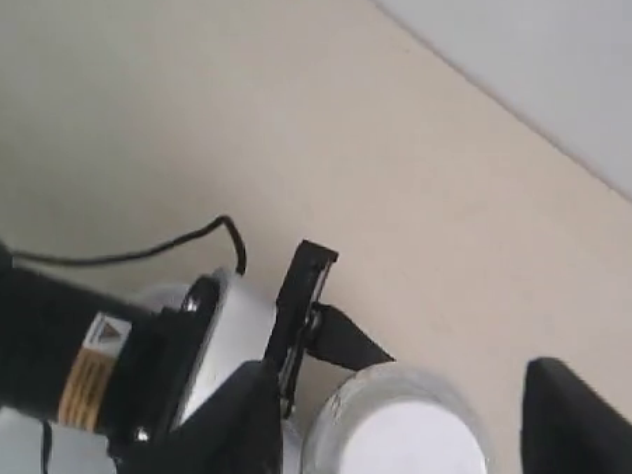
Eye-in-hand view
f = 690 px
Operator: Splitting the photo down the middle, which half would be safe to throw away if the white bottle cap @ x=412, y=463 is needed, left or right?
Robot: Left.
Operator: If a marble started at the white bottle cap @ x=412, y=463 and rolled straight toward the right edge of the photo, would it cross the photo's centre line?
Robot: No.
